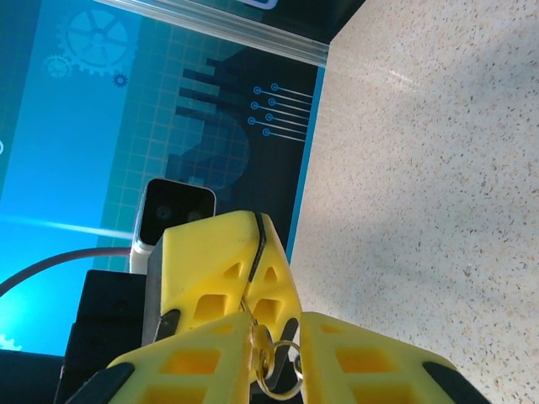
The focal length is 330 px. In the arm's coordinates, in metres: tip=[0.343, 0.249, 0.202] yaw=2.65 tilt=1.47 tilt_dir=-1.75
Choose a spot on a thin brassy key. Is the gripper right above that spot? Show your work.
Thin brassy key: at (259, 343)
Going straight down, the gripper lands: right of the picture
Error right in the picture ≈ -0.024 m
Error up in the picture ≈ 0.005 m
Picture right, in the arm's axes = (cos(yaw), sin(yaw)) = (cos(2.65), sin(2.65)) = (-0.882, 0.472)
Picture up, in the arm's axes = (-sin(yaw), cos(yaw)) = (-0.472, -0.882)
Move = error right · picture right + error up · picture up = -0.024 · (-0.882, 0.472) + 0.005 · (-0.472, -0.882) = (0.019, -0.016) m
Target = tip + move = (0.343, 0.249) + (0.019, -0.016) = (0.362, 0.233) m
Distance to move = √(0.019² + (-0.016)²) = 0.025 m
Lined up (within 0.02 m)? 0.025 ≥ 0.02, so no
